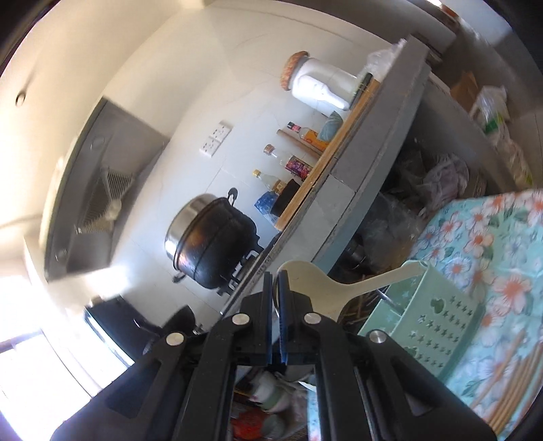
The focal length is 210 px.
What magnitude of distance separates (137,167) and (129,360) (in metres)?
0.966

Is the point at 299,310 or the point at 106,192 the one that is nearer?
the point at 299,310

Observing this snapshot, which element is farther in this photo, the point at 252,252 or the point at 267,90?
the point at 267,90

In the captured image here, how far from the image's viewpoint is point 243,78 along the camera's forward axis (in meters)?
0.906

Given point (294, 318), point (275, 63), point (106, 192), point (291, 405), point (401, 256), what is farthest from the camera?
point (275, 63)

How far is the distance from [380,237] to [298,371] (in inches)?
20.14

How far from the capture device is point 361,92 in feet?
1.313

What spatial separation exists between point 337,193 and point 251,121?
2.480ft

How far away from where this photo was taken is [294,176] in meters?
0.878

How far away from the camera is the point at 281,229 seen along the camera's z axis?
37.2 centimetres

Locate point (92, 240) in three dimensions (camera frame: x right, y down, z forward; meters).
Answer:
(-0.950, 0.062, 0.801)

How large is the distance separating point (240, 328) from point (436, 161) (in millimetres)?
743

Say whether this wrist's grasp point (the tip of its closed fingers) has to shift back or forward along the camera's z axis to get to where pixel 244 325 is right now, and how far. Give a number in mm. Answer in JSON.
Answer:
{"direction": "back", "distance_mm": 56}

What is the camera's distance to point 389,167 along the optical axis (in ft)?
1.219

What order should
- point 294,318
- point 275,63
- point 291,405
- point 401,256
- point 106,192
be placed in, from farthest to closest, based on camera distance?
1. point 275,63
2. point 106,192
3. point 291,405
4. point 401,256
5. point 294,318

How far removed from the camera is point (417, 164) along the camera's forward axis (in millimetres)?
529

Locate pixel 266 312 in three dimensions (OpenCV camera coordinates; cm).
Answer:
(-0.2, 3.6, 8.5)

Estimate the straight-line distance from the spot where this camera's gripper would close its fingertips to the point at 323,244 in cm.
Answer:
22.7

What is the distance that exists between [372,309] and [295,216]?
1.171ft

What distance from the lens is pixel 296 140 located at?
868 millimetres

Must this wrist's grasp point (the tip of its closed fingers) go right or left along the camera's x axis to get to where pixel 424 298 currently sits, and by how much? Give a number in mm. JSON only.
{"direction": "right", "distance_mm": 153}

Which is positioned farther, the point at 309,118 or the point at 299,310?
the point at 309,118

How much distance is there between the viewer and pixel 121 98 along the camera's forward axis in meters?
0.967

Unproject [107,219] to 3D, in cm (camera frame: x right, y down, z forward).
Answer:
(-80.9, -4.4, 79.6)

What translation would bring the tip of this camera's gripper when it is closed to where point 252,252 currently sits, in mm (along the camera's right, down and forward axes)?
(-62, 41, 530)

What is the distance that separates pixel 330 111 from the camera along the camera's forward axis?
72.5 centimetres

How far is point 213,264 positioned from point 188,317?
0.320 m
